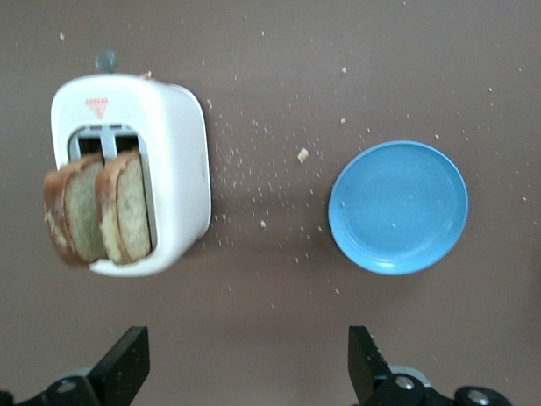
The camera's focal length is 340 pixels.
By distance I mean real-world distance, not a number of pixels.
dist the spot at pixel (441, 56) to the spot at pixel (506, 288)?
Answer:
37 cm
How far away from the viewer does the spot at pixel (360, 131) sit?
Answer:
49 cm
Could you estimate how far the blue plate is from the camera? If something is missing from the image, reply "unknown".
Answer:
51 cm
